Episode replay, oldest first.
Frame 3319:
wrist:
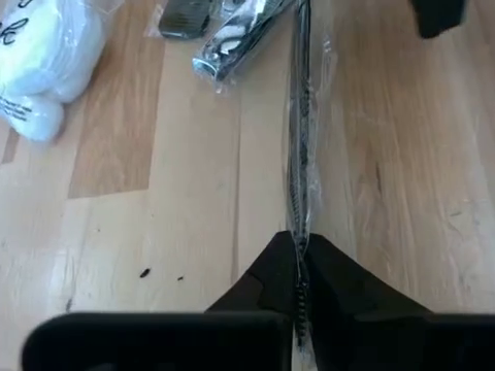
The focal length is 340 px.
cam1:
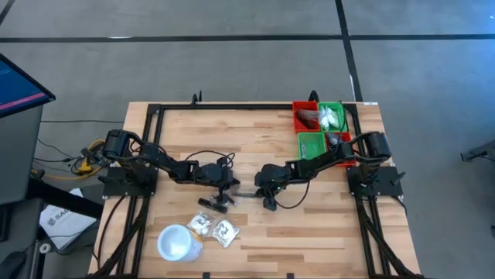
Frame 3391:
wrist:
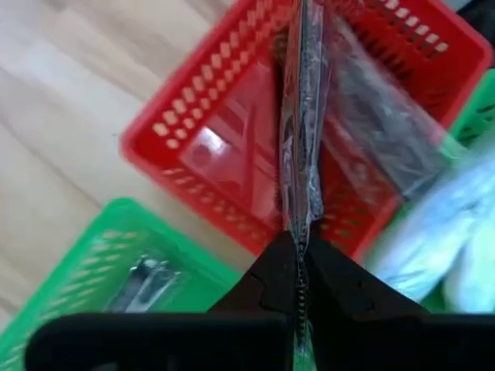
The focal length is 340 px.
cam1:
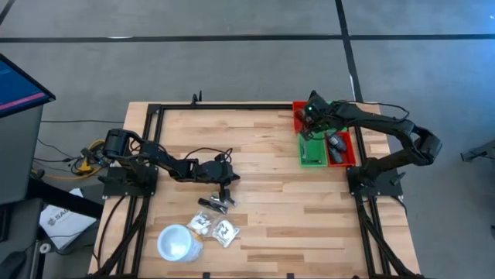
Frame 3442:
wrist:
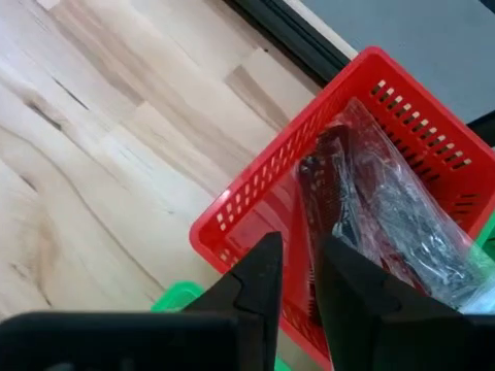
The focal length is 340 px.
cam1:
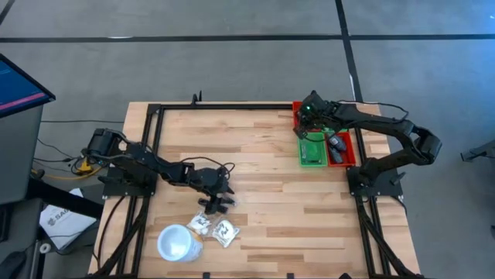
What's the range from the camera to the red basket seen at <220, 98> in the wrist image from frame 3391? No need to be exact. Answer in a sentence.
The red basket seen at <220, 98> in the wrist image from frame 3391 lies at roughly 0.19 metres from the camera.
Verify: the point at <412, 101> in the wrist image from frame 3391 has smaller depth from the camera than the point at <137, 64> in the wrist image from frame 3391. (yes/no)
Yes
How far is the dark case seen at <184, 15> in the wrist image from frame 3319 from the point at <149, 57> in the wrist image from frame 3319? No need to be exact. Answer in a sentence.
The distance separating the dark case seen at <184, 15> in the wrist image from frame 3319 and the point at <149, 57> in the wrist image from frame 3319 is roughly 0.03 metres.
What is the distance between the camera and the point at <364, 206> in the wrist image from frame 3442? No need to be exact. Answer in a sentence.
From the lens, the point at <364, 206> in the wrist image from frame 3442 is about 0.18 metres away.
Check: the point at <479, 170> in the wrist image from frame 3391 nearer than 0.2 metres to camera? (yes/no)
Yes
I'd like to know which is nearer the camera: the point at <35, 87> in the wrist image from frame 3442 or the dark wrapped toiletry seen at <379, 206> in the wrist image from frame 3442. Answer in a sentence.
Looking at the point at <35, 87> in the wrist image from frame 3442 and the dark wrapped toiletry seen at <379, 206> in the wrist image from frame 3442, the camera sits closer to the dark wrapped toiletry seen at <379, 206> in the wrist image from frame 3442.
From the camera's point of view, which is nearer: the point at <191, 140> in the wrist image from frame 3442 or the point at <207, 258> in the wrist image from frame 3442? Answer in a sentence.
Comparing the point at <191, 140> in the wrist image from frame 3442 and the point at <207, 258> in the wrist image from frame 3442, the smaller distance from the camera belongs to the point at <207, 258> in the wrist image from frame 3442.
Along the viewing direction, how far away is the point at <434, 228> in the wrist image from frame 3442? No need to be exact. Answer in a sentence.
From the lens, the point at <434, 228> in the wrist image from frame 3442 is about 0.17 metres away.
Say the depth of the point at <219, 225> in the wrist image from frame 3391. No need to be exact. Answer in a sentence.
Looking through the camera, the point at <219, 225> in the wrist image from frame 3391 is about 0.14 metres away.
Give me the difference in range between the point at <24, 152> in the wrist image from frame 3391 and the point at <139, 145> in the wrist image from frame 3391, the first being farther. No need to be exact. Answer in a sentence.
With the point at <139, 145> in the wrist image from frame 3391 set to zero depth, the point at <24, 152> in the wrist image from frame 3391 sits at 0.04 metres.
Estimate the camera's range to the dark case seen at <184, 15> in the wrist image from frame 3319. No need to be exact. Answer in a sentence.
Along the camera's viewing axis, the dark case seen at <184, 15> in the wrist image from frame 3319 is 0.17 metres out.
